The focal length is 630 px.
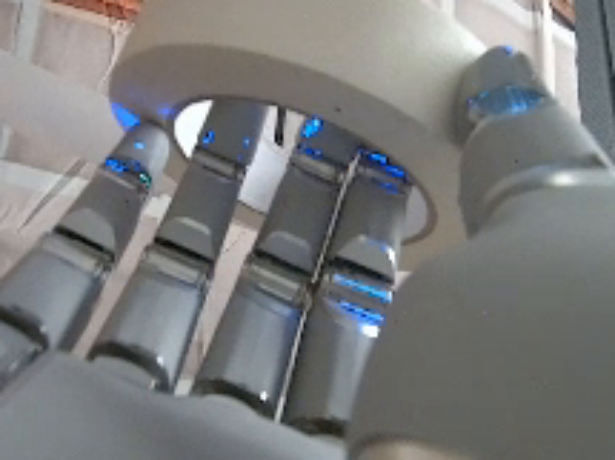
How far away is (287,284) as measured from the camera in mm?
122

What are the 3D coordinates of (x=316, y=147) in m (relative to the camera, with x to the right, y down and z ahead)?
(0.001, -0.016, 0.139)

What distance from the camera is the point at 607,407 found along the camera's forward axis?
2.05 inches

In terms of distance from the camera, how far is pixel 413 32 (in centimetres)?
12.4

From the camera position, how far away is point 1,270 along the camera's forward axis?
1.660 feet

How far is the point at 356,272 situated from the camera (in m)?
0.128

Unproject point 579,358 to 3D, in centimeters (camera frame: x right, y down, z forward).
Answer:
(2.2, 1.0, 5.5)

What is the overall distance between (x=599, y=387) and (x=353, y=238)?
80 mm

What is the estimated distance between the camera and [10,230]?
0.520m

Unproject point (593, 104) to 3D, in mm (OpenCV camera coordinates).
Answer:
(799, -325, 1891)

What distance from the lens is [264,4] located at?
12.7 centimetres

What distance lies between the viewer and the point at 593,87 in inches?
75.12

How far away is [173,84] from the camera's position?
0.453 feet
